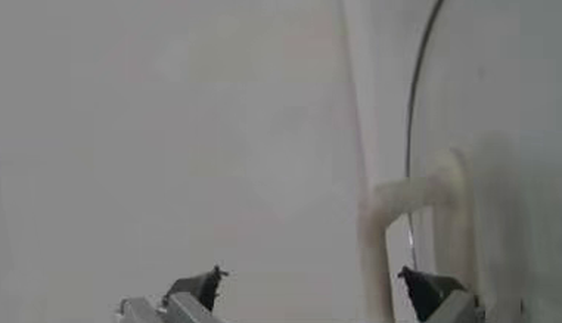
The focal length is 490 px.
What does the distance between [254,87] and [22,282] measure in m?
0.296

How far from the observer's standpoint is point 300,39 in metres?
0.521

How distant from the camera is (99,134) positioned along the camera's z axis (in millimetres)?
485

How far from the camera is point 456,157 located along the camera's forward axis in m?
0.270

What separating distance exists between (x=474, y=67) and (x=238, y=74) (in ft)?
1.008

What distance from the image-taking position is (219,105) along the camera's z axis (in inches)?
20.02

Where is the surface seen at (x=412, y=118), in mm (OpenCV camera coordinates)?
(92, -30, 339)

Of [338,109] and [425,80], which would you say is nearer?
[425,80]

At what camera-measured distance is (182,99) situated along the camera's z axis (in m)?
0.503

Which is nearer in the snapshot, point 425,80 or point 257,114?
point 425,80

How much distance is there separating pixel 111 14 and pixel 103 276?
0.867ft

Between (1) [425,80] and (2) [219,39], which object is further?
(2) [219,39]

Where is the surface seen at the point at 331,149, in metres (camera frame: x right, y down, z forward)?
(0.054, -0.013, 0.519)

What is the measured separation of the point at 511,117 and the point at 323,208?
12.43 inches

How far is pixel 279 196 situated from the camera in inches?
20.14

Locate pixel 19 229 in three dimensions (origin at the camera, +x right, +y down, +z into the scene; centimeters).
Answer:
(-25.0, 6.5, 46.5)

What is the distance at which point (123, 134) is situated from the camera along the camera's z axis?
48.9 cm

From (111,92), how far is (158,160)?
0.271ft

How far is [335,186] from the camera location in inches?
20.44

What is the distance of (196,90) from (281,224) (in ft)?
0.541

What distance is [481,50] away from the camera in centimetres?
23.4
